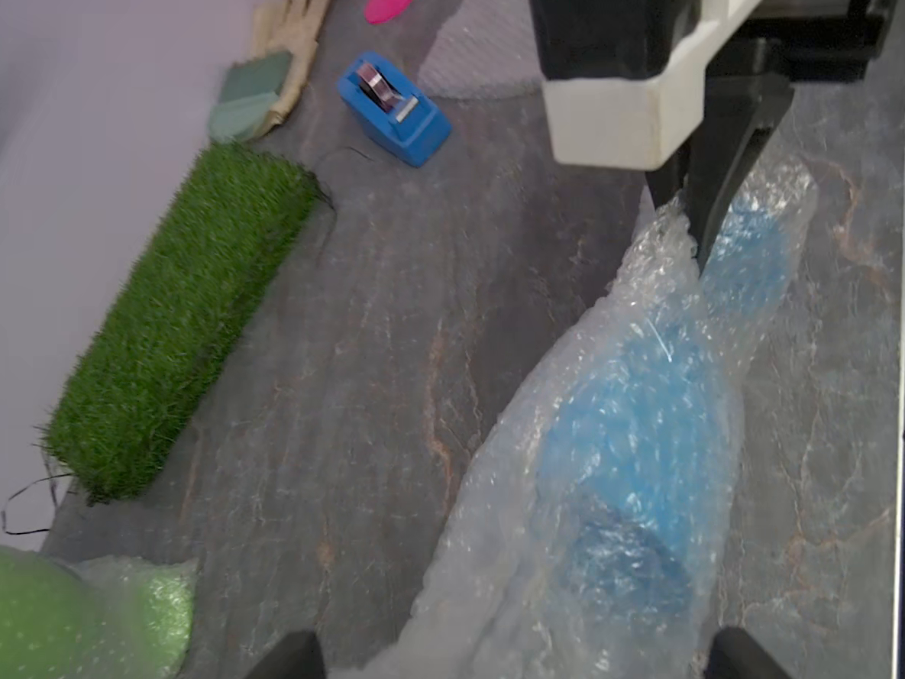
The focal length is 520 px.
### The blue tape dispenser at [398, 114]: how wide (centimetres)?
I'd put it at 5.9 centimetres.

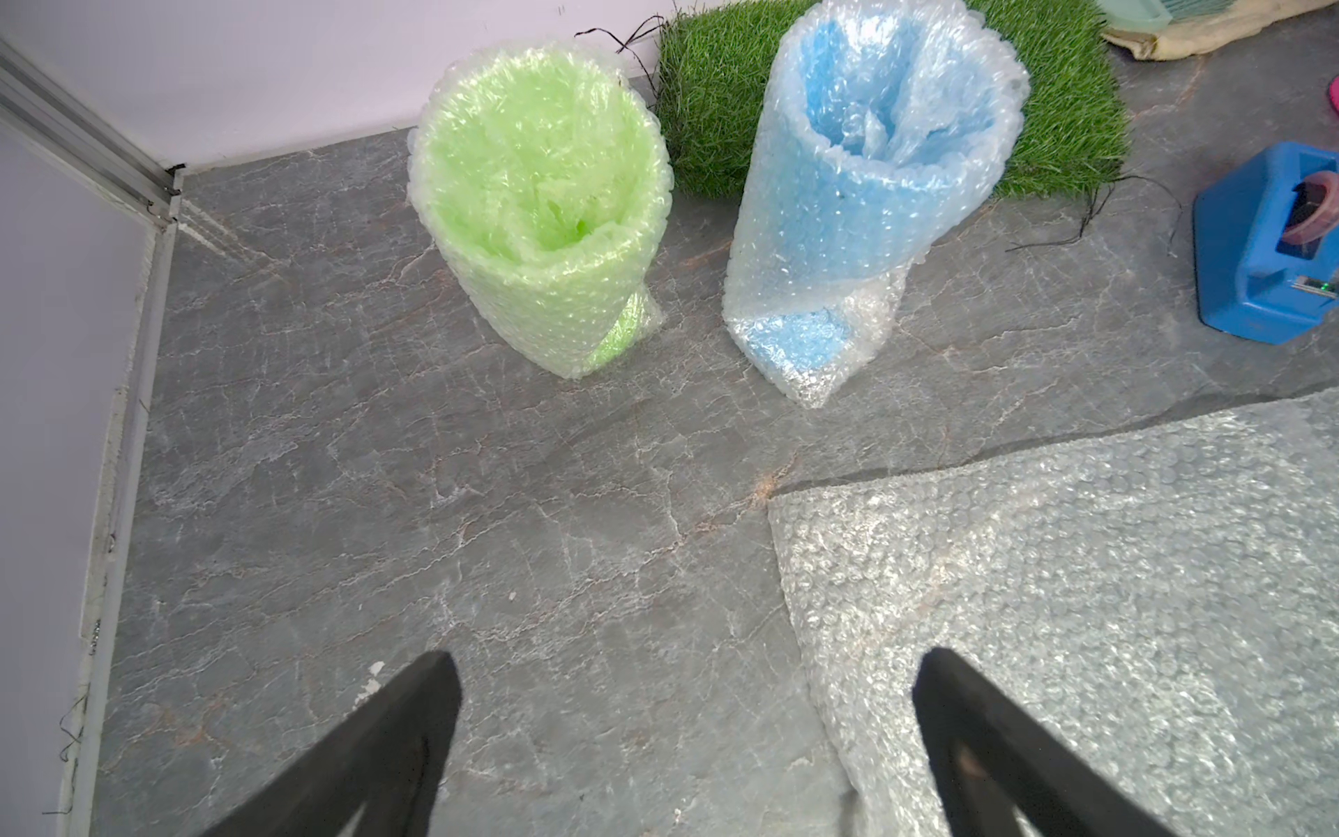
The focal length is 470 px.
### The bubble wrap at [541, 178]: how wide (centimetres)?
I'd put it at 8.9 centimetres.

